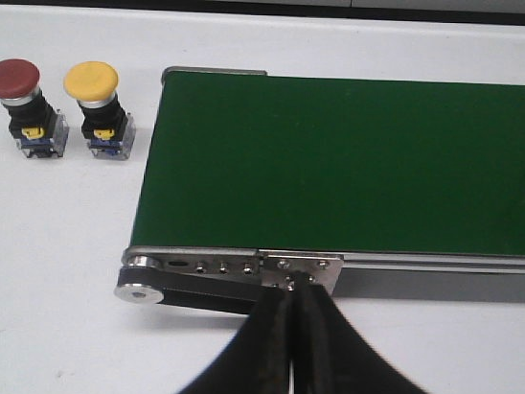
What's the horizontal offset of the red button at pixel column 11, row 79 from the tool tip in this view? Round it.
With respect to the gripper tips, the lateral displacement of the red button at pixel column 11, row 79 is 8 in left.
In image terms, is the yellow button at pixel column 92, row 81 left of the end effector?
yes
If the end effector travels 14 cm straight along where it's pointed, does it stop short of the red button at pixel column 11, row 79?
yes
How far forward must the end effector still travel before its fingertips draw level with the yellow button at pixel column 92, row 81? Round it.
The gripper's remaining advance to be level with the yellow button at pixel column 92, row 81 is 10 in.
